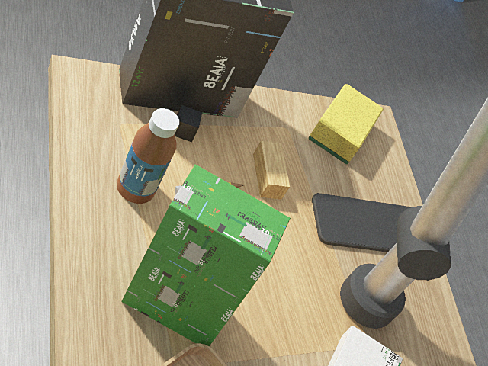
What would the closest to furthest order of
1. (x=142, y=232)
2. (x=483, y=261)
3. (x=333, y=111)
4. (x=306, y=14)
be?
(x=142, y=232) < (x=333, y=111) < (x=483, y=261) < (x=306, y=14)

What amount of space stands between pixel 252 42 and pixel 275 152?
146 millimetres

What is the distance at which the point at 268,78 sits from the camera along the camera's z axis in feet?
7.67

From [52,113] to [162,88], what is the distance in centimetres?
13.7

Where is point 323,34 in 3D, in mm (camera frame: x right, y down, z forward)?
(250, -466, 2555)

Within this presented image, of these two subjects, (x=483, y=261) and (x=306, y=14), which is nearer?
(x=483, y=261)

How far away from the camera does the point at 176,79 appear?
3.302ft

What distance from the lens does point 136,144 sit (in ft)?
2.89

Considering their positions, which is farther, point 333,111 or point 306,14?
point 306,14

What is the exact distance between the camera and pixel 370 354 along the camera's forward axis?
89.8 centimetres

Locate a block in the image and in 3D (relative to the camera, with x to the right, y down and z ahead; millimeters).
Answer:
(271, 170), at (34, -16, 1012)

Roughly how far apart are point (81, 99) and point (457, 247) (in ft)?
4.75

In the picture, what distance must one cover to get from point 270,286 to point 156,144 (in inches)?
8.44

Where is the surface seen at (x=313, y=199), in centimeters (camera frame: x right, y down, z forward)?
(8.9, 2.1, 103.8)

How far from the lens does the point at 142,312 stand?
857 millimetres

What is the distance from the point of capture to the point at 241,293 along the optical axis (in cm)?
77.5

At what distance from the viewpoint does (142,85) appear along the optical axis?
1005mm

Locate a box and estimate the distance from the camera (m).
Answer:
(205, 257), 0.758 m

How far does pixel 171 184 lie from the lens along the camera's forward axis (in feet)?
3.21
